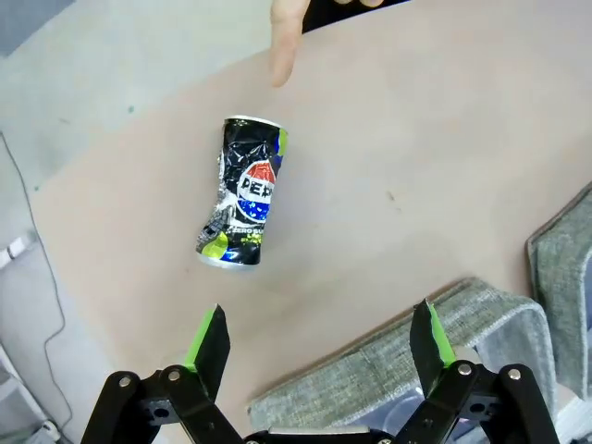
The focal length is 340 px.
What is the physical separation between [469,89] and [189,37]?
3.118 ft

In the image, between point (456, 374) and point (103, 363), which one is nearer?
point (456, 374)

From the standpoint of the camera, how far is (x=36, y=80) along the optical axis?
34.57 inches

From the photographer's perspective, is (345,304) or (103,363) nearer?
(345,304)

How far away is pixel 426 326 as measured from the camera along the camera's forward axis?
119 mm

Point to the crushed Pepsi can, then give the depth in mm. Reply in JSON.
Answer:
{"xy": [241, 204], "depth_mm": 245}

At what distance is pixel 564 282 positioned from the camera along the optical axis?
0.821 ft

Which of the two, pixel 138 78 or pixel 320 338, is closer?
pixel 320 338

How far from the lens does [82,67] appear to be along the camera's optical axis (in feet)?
2.932

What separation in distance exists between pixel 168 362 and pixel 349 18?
37.6cm

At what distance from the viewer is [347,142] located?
0.287 meters

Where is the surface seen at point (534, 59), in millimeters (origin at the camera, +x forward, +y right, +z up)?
(295, 282, 201)

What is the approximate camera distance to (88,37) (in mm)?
882

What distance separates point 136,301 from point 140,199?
0.311 ft

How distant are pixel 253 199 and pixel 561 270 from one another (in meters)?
0.297

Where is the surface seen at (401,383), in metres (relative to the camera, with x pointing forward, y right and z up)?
(0.222, 0.076, -0.115)

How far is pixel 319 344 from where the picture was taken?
300mm

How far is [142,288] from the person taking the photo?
0.929ft
